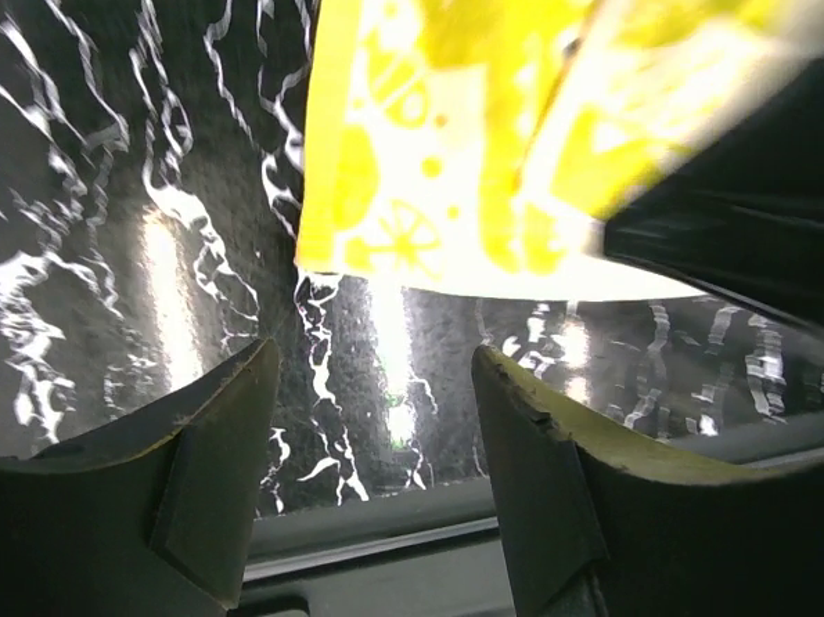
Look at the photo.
Question: How far forward must the end effector still travel before its fingertips draw level with the yellow towel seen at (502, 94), in meters? Number only.
Answer: 0.174

Question: Which way to the yellow towel from the tool tip, left or right?
Answer: right

